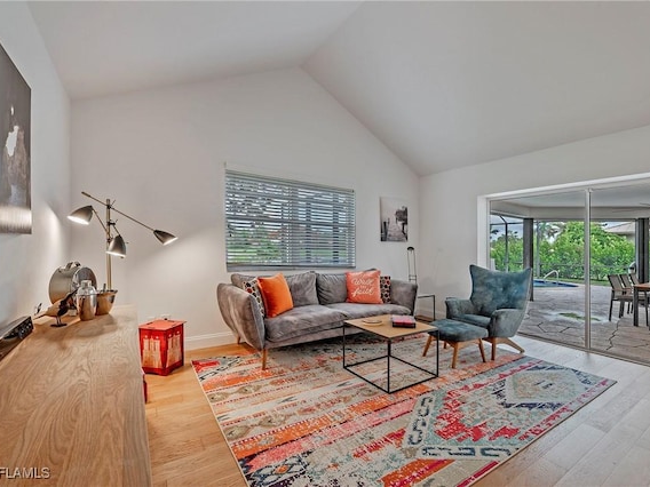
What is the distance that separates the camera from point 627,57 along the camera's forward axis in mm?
2612

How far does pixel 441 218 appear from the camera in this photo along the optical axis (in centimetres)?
518

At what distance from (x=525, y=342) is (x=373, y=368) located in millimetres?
2174

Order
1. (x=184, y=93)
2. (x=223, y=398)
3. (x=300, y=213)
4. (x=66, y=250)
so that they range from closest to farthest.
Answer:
(x=223, y=398), (x=66, y=250), (x=184, y=93), (x=300, y=213)

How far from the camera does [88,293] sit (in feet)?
6.50

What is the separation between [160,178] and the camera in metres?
3.52

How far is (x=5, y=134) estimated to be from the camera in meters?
1.44

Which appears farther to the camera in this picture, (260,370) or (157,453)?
(260,370)

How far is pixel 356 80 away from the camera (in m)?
4.23

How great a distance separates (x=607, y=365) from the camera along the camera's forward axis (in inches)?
123

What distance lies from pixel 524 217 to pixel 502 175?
66 centimetres

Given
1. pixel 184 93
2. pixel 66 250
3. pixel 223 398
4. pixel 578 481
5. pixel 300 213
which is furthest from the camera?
pixel 300 213

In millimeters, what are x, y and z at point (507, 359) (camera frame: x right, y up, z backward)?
(1880, -1195, -3271)

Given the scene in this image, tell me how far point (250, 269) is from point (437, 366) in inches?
94.2

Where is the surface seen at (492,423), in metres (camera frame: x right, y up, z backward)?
(1.12, -1.20, -2.12)

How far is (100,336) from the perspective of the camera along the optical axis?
63.7 inches

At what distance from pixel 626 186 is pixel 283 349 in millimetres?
4124

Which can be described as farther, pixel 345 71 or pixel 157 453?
pixel 345 71

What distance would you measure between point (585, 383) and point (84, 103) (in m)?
5.18

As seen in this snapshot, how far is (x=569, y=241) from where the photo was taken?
3.91m

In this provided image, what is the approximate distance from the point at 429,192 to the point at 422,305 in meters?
1.91

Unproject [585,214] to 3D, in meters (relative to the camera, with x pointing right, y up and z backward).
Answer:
(3.08, 0.34, -3.73)
